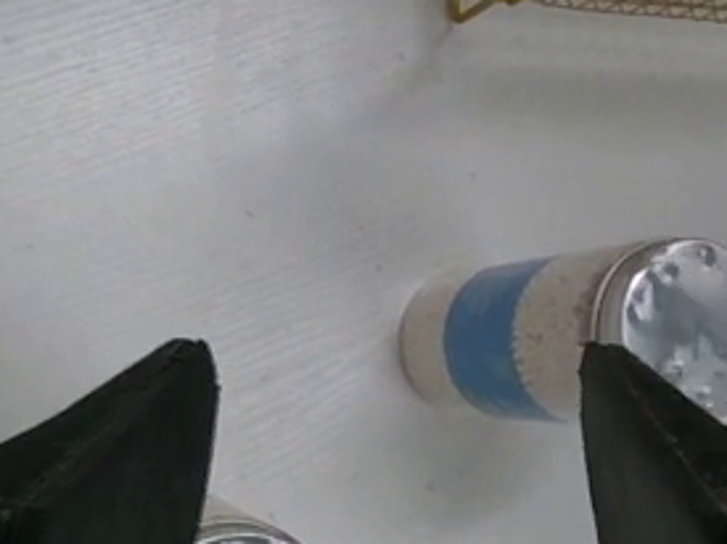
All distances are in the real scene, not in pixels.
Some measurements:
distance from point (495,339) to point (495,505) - 11.0 cm
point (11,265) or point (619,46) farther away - Point (619,46)
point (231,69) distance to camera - 40.4 cm
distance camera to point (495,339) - 35.2 cm
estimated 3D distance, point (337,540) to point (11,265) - 15.9 cm
